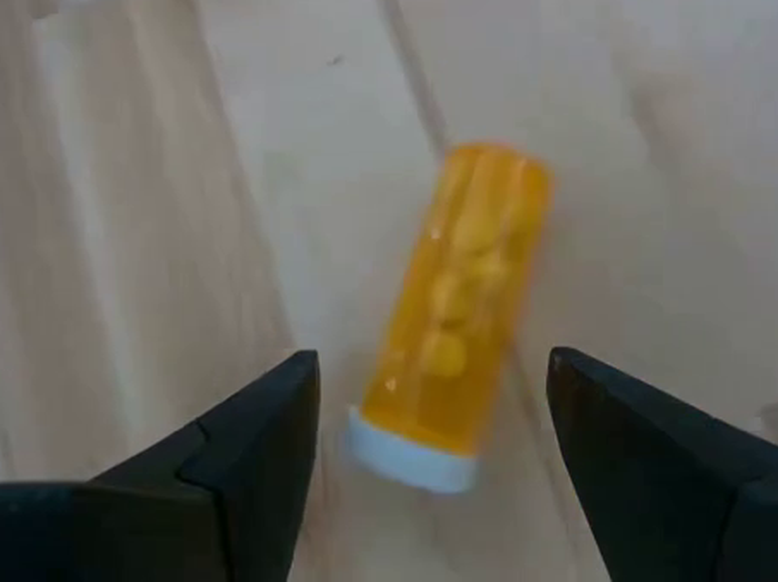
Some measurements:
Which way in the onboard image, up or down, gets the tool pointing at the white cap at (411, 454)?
down
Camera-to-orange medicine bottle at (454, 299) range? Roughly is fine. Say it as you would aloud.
eleven centimetres
